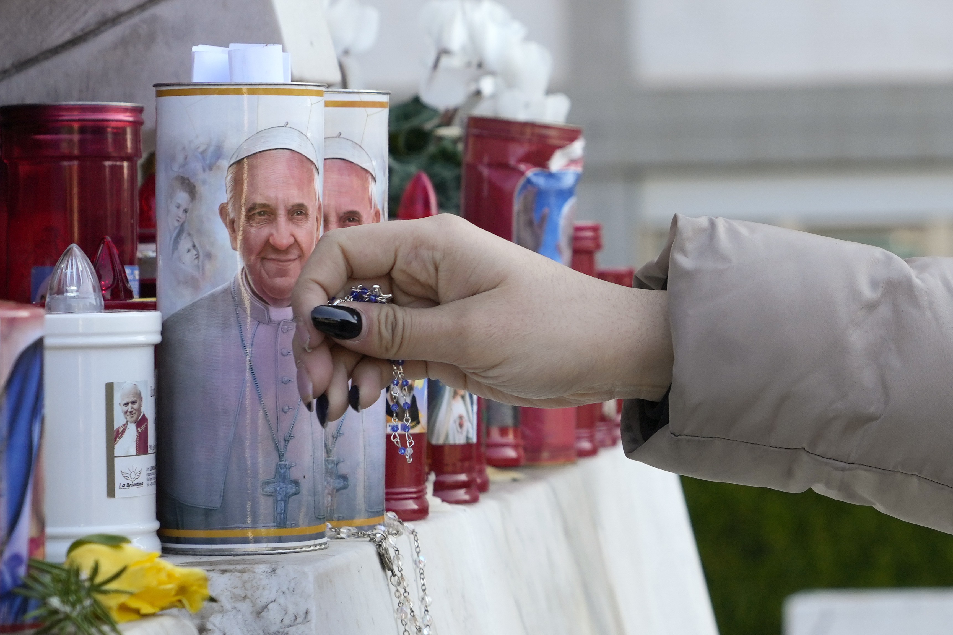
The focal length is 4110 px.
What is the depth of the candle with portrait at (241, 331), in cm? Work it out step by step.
Opposite edges: (238, 83), (244, 555)
True size ≈ 20.8 cm
Size in pixels = √((244 - 238)² + (555 - 83)²) = 472 px
Distance = focal length × true size / size in pixels = 4110 × 20.8 / 472 = 181.1 cm
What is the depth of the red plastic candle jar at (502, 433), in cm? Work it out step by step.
Opposite edges: (504, 403), (505, 467)
True size ≈ 3.4 cm
Size in pixels = √((505 - 504)² + (467 - 403)²) = 64 px
Distance = focal length × true size / size in pixels = 4110 × 3.4 / 64 = 218.3 cm
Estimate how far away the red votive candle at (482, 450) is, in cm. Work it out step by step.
Opposite edges: (479, 397), (483, 492)
True size ≈ 4.8 cm
Size in pixels = √((483 - 479)² + (492 - 397)²) = 95 px
Distance = focal length × true size / size in pixels = 4110 × 4.8 / 95 = 207.7 cm
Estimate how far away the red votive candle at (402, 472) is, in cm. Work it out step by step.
Opposite edges: (410, 380), (412, 520)
True size ≈ 6.6 cm
Size in pixels = √((412 - 410)² + (520 - 380)²) = 140 px
Distance = focal length × true size / size in pixels = 4110 × 6.6 / 140 = 193.8 cm
